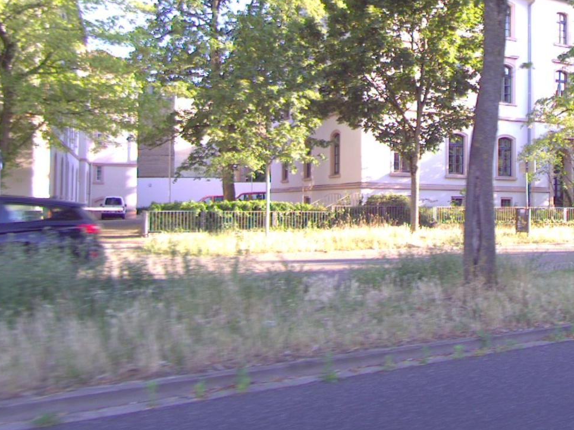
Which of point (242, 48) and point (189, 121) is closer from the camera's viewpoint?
point (242, 48)

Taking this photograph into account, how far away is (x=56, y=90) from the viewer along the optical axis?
71.7ft

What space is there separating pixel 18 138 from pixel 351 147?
15.0 metres

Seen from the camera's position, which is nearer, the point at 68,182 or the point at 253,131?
the point at 253,131

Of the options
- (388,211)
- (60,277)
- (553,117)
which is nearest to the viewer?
(60,277)

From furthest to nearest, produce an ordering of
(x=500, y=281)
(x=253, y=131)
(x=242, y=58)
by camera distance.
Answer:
(x=253, y=131)
(x=242, y=58)
(x=500, y=281)

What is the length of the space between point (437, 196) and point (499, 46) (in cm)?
2516

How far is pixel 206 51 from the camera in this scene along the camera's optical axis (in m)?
30.0

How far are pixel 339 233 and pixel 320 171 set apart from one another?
15.5 m

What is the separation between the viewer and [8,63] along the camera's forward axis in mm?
20571

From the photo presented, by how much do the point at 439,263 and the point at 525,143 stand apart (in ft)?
78.4

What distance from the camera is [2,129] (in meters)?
22.2

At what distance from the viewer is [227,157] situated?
2732 centimetres

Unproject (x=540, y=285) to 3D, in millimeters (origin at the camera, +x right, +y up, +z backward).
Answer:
(3252, -893, -7179)

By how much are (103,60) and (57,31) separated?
5.83 feet

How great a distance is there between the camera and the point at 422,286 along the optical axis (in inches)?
272

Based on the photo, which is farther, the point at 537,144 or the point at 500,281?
the point at 537,144

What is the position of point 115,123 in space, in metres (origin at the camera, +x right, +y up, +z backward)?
(-5.76, 3.03, -21.14)

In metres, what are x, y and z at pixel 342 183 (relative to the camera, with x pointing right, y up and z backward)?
(3.06, 1.63, -31.26)

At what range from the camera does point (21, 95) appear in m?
19.7

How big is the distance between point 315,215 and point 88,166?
108 feet

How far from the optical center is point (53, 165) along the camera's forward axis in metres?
33.5

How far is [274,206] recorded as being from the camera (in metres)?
24.6
